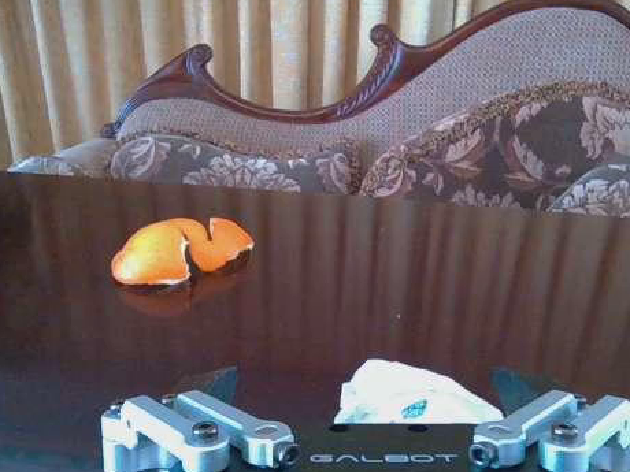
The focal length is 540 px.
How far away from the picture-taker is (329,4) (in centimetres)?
206.6

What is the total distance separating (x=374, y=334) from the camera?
0.31 meters

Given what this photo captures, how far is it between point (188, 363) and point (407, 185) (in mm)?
1181

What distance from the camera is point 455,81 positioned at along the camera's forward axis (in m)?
1.55

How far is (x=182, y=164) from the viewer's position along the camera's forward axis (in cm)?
150.9

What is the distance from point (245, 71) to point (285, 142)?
0.71 metres

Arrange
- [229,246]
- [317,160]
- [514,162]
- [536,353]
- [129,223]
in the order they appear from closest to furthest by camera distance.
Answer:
[536,353]
[229,246]
[129,223]
[514,162]
[317,160]

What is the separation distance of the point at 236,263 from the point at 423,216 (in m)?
0.18

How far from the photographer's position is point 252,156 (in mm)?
1557

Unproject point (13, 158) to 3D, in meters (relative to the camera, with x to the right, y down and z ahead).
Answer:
(-1.344, -0.347, 2.450)

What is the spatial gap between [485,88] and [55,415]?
1499mm

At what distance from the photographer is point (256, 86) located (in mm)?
2239

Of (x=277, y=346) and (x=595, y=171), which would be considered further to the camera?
(x=595, y=171)

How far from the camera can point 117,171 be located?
152.6 cm

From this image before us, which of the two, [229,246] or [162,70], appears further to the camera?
[162,70]

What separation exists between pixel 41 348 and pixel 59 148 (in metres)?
2.37

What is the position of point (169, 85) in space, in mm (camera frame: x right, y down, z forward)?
(-456, -473, 1718)

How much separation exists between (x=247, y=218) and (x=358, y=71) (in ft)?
5.92

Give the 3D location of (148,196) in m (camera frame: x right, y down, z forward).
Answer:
(-0.157, -0.038, 0.518)

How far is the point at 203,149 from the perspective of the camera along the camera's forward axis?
5.037 feet

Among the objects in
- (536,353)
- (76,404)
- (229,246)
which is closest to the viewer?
(76,404)

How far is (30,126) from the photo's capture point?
2.42 m

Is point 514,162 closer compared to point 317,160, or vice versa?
point 514,162
